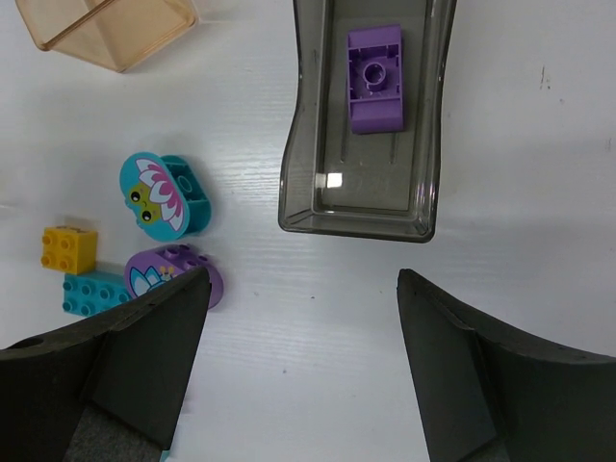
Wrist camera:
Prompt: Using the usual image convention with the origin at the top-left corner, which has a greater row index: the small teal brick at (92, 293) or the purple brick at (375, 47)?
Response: The small teal brick

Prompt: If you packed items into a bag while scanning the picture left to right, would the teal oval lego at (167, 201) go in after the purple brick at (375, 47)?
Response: No

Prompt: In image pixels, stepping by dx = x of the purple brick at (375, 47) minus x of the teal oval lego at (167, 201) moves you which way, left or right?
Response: Right

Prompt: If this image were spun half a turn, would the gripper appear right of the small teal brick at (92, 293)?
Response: No

